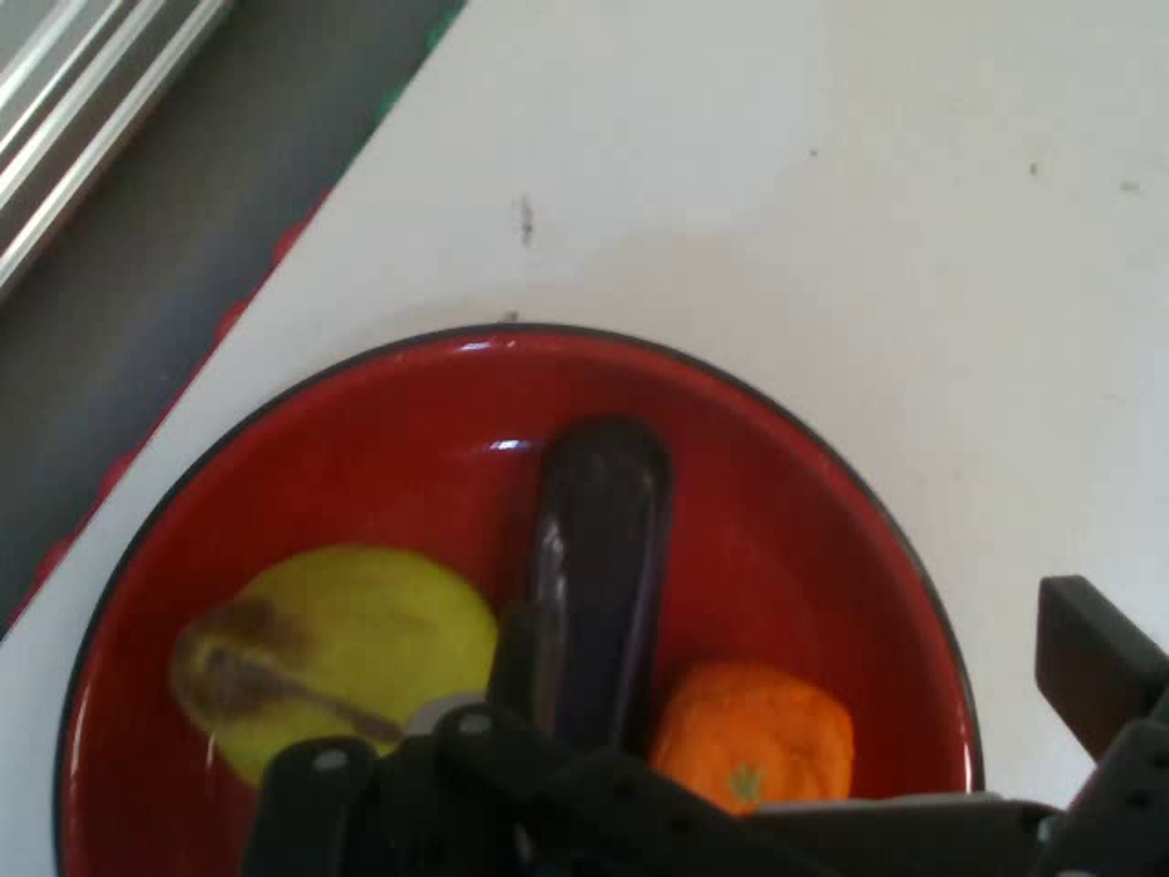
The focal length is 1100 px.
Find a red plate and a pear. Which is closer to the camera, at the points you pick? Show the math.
Red plate: at (408, 446), depth: about 33.7 cm
Pear: at (342, 638), depth: about 25.8 cm
Comparison: 25.8 < 33.7
Closer to the camera: pear
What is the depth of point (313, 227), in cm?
36.9
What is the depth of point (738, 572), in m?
0.33
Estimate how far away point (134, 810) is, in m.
0.31
